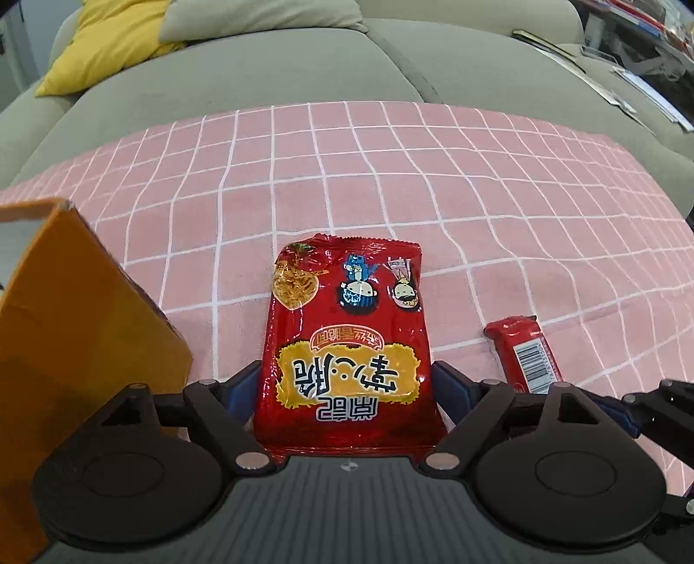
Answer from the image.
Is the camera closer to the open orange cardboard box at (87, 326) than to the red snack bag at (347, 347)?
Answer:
yes
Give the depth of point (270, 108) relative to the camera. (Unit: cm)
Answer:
30.3 cm
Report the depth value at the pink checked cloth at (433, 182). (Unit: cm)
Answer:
23.9 cm
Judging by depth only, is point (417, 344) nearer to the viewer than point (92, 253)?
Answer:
no
